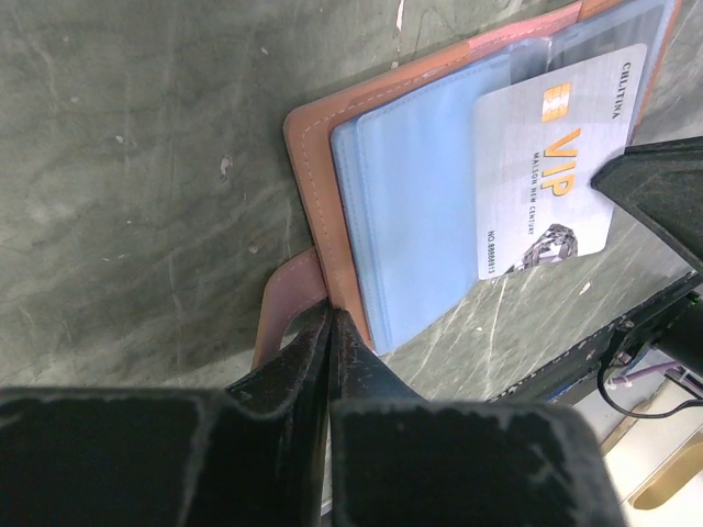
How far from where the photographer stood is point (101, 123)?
0.083 metres

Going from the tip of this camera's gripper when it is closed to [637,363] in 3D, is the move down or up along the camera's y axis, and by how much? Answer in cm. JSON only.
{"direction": "down", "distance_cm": 8.6}

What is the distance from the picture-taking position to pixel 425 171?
12.6cm

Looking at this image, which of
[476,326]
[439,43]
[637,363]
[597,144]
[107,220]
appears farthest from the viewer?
[637,363]

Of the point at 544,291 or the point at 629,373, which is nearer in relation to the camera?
the point at 544,291

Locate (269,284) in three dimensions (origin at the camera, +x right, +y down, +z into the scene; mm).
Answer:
(-24, 6, 128)

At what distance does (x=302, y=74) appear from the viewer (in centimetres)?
10.0

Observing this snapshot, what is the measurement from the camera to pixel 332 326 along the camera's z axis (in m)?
0.123

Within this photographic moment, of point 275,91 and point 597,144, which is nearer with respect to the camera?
point 275,91

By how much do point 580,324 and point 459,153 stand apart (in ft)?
0.799

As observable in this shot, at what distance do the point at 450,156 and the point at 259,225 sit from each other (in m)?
0.060

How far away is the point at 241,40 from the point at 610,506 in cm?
9.6

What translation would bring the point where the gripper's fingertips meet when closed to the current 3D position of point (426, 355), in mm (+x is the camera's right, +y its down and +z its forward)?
(36, 25, 60)

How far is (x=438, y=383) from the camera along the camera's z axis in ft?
0.777

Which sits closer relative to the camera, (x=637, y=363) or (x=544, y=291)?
(x=544, y=291)

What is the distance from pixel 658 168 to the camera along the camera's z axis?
0.143m

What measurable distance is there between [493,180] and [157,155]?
104mm

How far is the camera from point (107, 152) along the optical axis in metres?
0.086

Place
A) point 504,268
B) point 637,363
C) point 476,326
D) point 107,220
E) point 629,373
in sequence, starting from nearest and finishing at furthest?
point 107,220 → point 504,268 → point 476,326 → point 637,363 → point 629,373

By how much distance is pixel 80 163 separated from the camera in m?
0.085

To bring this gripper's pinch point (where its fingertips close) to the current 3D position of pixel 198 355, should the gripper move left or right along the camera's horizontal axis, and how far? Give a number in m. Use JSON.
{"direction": "left", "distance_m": 0.047}

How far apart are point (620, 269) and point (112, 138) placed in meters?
0.319

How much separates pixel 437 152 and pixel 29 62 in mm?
95

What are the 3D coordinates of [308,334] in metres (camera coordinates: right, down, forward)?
(-0.011, 0.018, 0.114)

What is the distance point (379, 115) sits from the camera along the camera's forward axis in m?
0.107

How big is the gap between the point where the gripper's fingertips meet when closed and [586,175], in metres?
0.100

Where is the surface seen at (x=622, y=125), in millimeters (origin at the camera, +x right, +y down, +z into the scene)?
(93, -48, 146)
